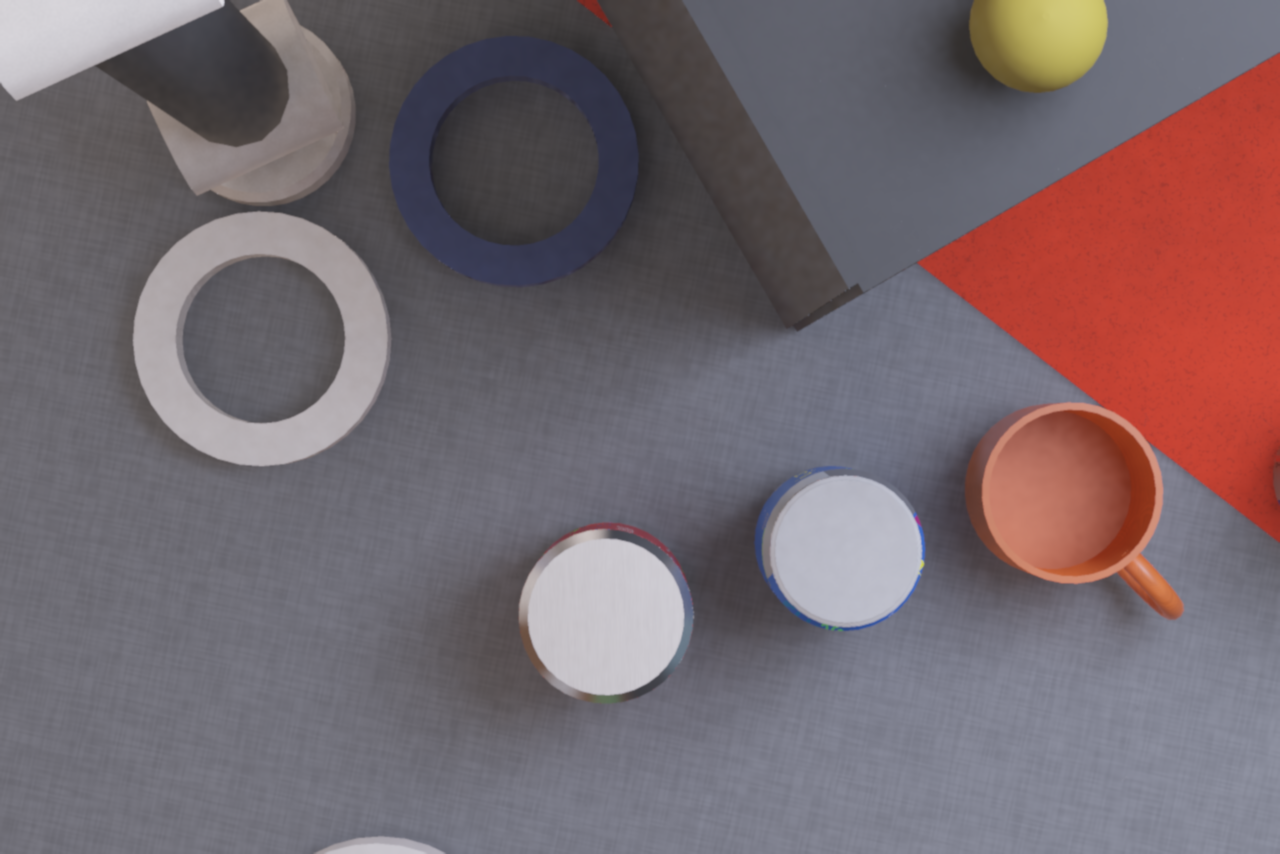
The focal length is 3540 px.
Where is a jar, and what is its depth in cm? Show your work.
Pixel: (840, 547)
Edge pixels: (783, 603), (897, 489)
Apparent span = √((897 - 783)² + (603 - 489)²) = 161 px
True span ≈ 6.7 cm
Distance from the camera = focal length · true span / apparent span = 3540 · 6.7 / 161 = 147.3 cm
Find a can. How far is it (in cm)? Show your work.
Pixel: (606, 613)
Edge pixels: (544, 677), (669, 551)
Apparent span = √((669 - 544)² + (677 - 551)²) = 177 px
True span ≈ 7.5 cm
Distance from the camera = focal length · true span / apparent span = 3540 · 7.5 / 177 = 150.0 cm
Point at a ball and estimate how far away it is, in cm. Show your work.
Pixel: (1038, 40)
Edge pixels: (973, 46), (1102, 46)
Apparent span = 1102 - 973 = 129 px
True span ≈ 4.0 cm
Distance from the camera = focal length · true span / apparent span = 3540 · 4.0 / 129 = 109.8 cm
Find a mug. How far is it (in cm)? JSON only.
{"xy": [1070, 498], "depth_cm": 160.0}
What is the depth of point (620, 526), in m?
1.551
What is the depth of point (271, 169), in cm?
156.9
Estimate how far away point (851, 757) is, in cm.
160.4
